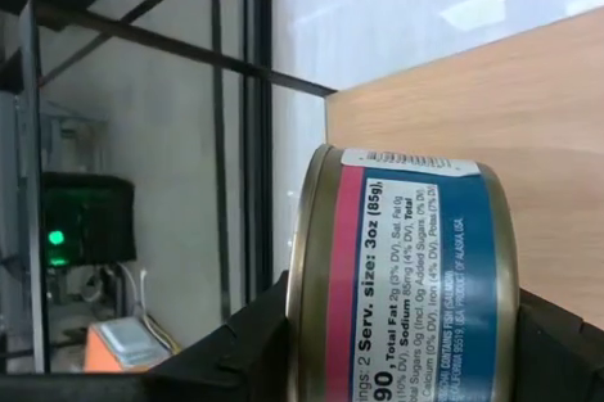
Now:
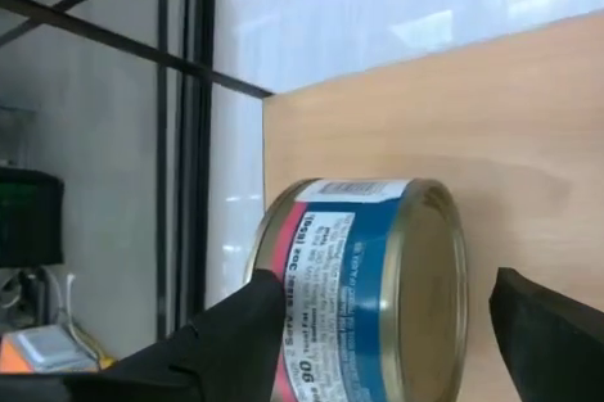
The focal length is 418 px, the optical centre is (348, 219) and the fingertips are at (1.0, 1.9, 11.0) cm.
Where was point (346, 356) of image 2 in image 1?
[447, 361]
